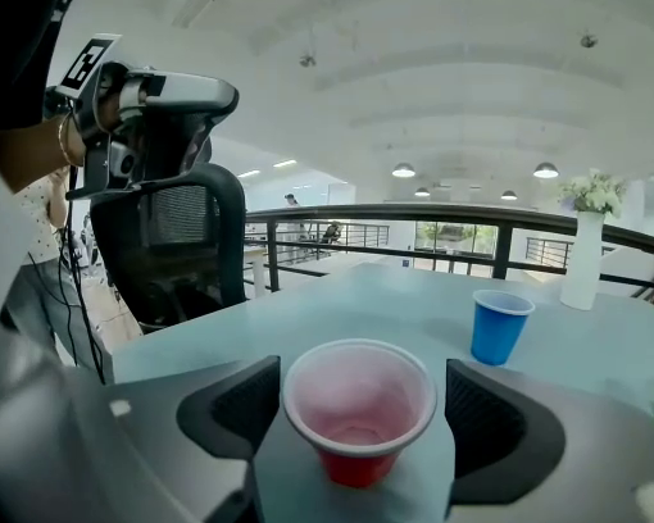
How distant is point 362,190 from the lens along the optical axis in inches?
251.97

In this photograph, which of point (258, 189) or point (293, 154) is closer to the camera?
point (293, 154)

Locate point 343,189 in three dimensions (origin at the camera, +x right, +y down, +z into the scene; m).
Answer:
(0.503, -2.469, 6.393)

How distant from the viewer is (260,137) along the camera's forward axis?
3298mm

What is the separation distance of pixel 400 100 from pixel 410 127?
102.6 centimetres

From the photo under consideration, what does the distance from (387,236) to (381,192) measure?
1732 millimetres

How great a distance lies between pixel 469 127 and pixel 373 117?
2.433 meters

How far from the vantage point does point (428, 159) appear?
5.388 meters

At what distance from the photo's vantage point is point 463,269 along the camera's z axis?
702.0 cm

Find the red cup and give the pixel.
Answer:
(360, 409)

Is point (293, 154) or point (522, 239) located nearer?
point (293, 154)

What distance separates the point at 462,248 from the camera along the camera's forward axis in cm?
633.9

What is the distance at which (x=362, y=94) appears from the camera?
130.37 inches

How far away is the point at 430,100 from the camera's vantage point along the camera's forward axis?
10.019 feet

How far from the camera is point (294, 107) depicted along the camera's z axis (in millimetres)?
3304

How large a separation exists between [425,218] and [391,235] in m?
6.994

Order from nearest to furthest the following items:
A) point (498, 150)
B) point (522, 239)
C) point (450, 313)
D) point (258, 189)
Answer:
1. point (450, 313)
2. point (498, 150)
3. point (522, 239)
4. point (258, 189)

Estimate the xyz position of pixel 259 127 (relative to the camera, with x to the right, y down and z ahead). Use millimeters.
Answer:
(-1296, -2430, 3156)
